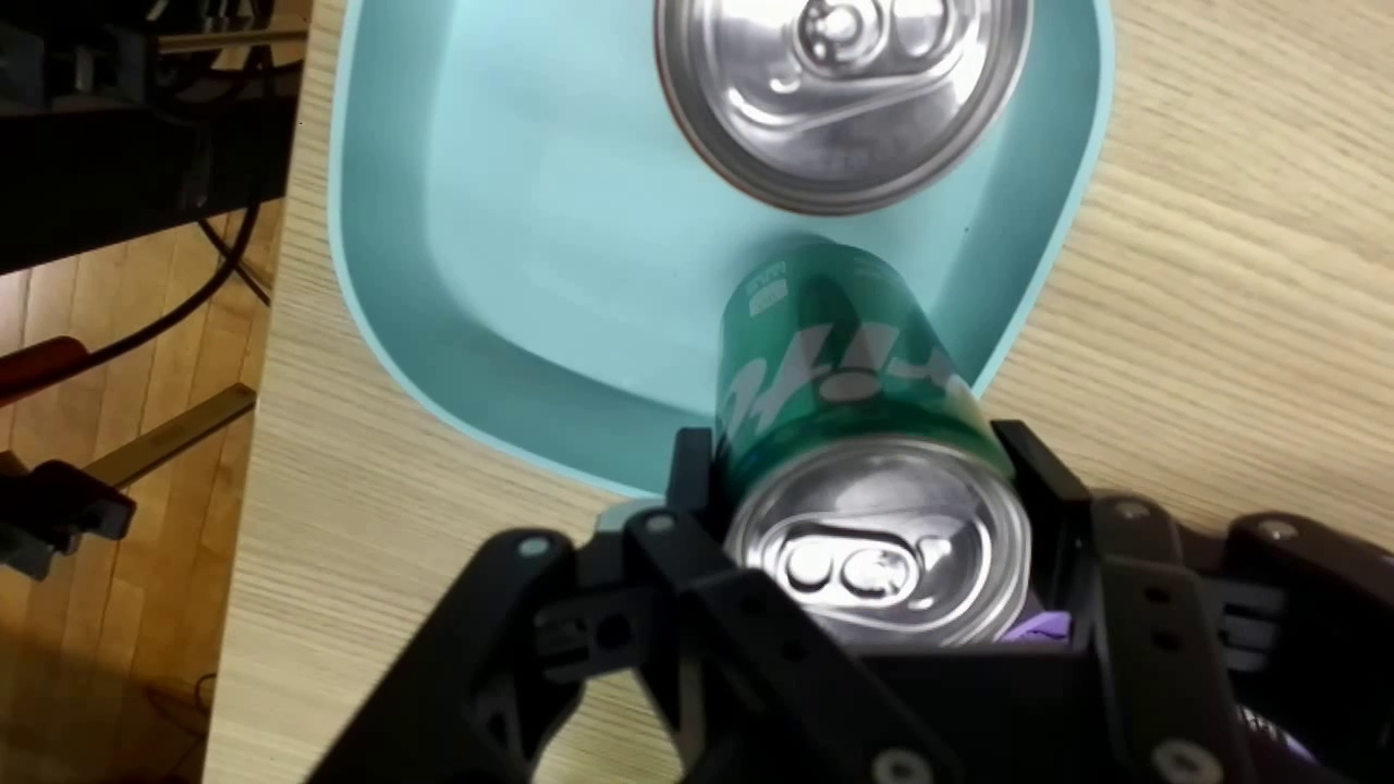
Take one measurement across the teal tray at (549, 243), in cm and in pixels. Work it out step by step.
Actual span ≈ 19.1 cm
Edge pixels: (331, 247), (1060, 247)
Span in the image = 1060 − 331 = 729 px
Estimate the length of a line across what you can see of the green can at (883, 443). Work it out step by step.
Actual span ≈ 4.9 cm
Edge pixels: (718, 461), (991, 433)
Span in the image = √((991 − 718)² + (461 − 433)²) = 274 px
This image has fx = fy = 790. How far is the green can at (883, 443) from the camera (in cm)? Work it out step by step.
Distance from the camera = focal length × actual span / span in the image = 790 × 4.9 / 274 = 14.1 cm
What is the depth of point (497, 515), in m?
0.281
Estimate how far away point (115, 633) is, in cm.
129.3
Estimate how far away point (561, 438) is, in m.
0.241
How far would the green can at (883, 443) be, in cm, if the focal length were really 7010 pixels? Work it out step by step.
Distance from the camera = focal length × actual span / span in the image = 7010 × 4.9 / 274 = 125.4 cm
